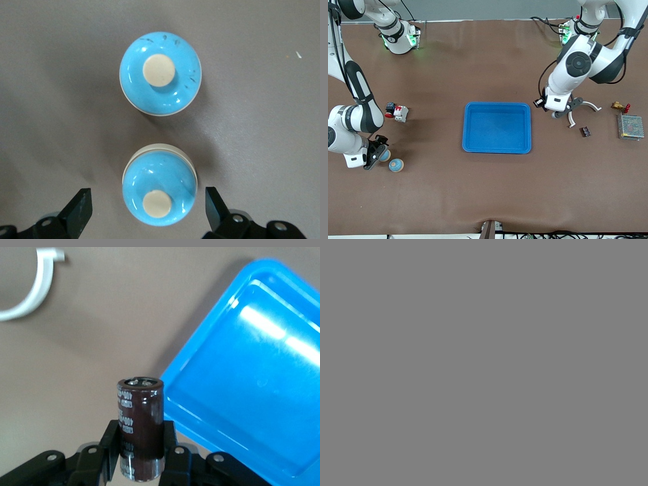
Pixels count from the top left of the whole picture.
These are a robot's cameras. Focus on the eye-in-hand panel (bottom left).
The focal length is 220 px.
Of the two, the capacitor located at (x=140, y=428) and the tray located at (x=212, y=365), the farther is the tray.
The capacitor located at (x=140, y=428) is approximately 2.8 cm in width.
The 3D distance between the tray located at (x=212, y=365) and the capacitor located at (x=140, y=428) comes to 22.2 cm.
